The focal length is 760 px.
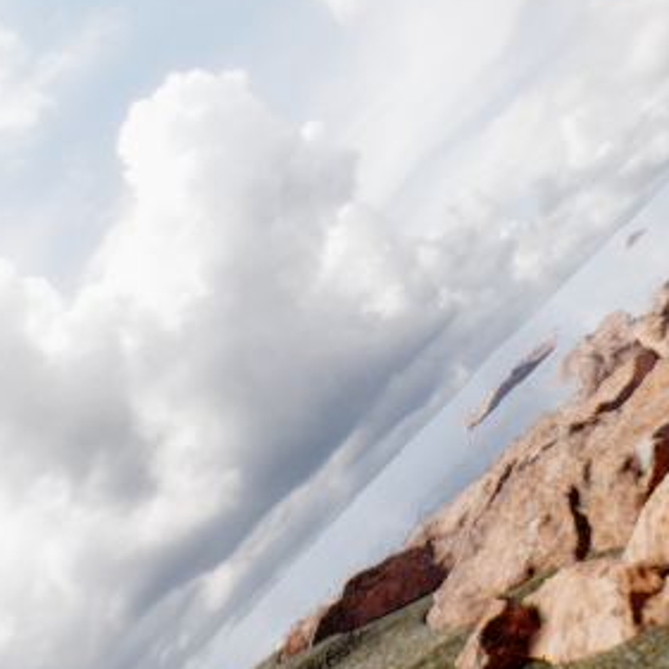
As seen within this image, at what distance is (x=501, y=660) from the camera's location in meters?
51.9

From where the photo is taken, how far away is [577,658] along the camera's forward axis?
151 ft

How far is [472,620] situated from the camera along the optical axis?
67.3 m

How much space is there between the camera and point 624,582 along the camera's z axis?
45233 mm

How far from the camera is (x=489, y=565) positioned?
260ft

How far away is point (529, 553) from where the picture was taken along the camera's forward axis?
74.1 m

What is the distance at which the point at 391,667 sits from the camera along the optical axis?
68.5 meters

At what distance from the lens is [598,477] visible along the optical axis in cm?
7440

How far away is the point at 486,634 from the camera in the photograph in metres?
53.9
